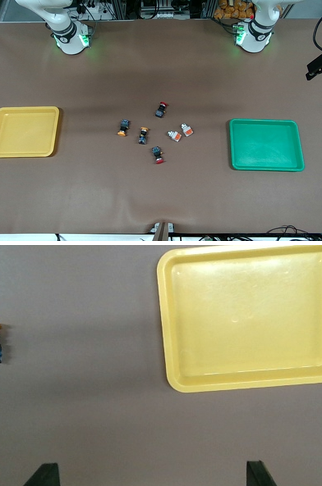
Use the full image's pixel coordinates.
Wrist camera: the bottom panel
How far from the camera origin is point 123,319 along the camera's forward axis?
23.74 inches

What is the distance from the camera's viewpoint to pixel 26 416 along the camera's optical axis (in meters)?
0.671

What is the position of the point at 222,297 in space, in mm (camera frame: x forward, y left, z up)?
(579, -115, 125)

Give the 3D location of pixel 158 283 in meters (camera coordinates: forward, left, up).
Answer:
(0.581, 0.005, 0.151)

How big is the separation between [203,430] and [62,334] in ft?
1.112

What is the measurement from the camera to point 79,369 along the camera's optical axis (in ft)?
2.088

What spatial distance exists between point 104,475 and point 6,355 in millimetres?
323

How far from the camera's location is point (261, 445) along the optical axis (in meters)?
0.655

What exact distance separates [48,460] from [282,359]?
52.7 cm

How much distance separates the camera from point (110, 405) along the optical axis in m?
0.653

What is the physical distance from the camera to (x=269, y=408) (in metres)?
0.632

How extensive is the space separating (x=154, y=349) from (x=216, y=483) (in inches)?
12.63

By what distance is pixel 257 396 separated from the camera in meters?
0.627

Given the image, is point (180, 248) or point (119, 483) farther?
point (119, 483)

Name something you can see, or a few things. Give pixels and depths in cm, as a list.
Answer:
- yellow tray [254,314]: 58.4 cm

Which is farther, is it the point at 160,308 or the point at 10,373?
the point at 10,373

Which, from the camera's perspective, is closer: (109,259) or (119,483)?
(109,259)

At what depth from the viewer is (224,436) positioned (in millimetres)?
655
